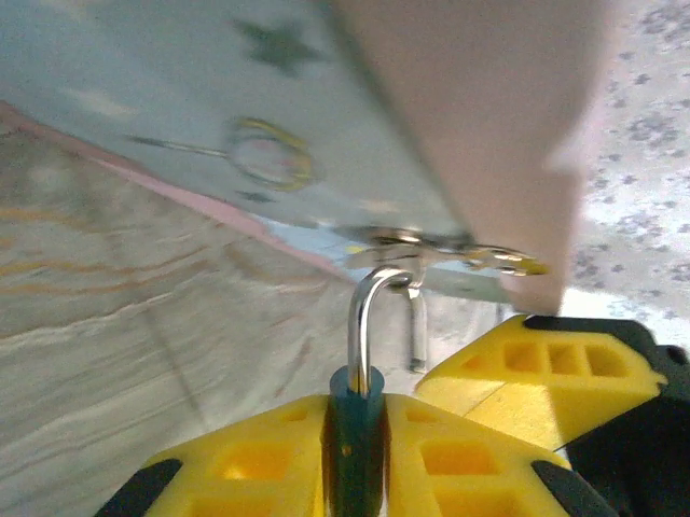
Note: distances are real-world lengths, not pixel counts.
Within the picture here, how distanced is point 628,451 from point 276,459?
0.123m

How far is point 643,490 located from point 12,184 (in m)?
0.178

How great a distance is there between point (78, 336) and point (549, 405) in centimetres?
12.0

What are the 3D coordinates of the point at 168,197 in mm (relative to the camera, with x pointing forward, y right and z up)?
(86, -37, 13)

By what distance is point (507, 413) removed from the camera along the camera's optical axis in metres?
0.129

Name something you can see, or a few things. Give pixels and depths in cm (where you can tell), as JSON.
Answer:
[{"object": "tin box", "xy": [216, 98]}, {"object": "small teal padlock", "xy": [356, 391], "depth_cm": 8.1}]

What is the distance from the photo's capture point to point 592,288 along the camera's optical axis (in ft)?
1.887

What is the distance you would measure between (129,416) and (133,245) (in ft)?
0.111

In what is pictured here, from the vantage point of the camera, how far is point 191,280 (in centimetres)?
9.4

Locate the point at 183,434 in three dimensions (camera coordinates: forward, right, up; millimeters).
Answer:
(95, -38, -40)

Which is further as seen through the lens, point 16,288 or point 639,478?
point 639,478

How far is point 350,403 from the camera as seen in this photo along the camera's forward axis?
0.080 metres

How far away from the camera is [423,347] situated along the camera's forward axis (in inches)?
10.28

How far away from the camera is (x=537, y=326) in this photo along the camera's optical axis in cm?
13.4

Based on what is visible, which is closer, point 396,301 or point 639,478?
point 639,478

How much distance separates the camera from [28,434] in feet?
0.217

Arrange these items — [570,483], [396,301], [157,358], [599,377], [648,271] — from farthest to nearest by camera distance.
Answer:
[648,271]
[396,301]
[599,377]
[157,358]
[570,483]

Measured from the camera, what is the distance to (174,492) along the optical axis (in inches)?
2.18
